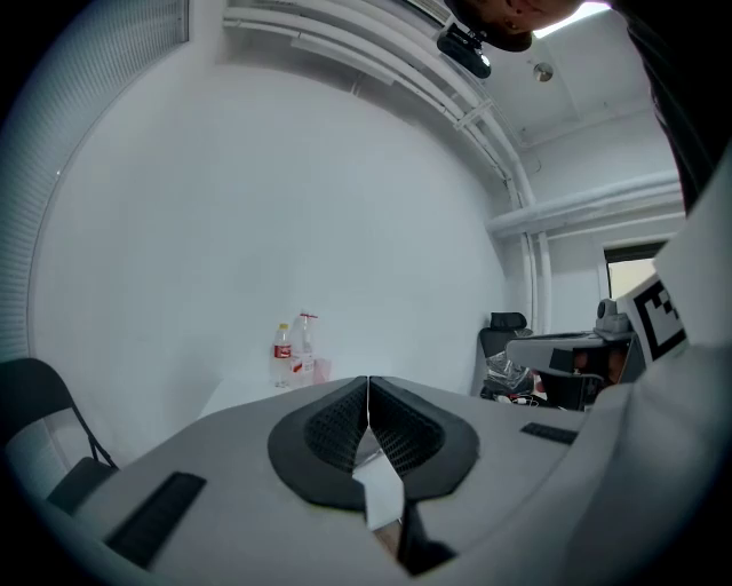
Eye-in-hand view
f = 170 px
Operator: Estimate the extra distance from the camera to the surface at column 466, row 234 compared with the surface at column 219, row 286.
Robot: 83.0 cm
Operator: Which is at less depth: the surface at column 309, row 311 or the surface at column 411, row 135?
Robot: the surface at column 309, row 311
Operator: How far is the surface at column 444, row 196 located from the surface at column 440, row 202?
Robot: 10.3 cm
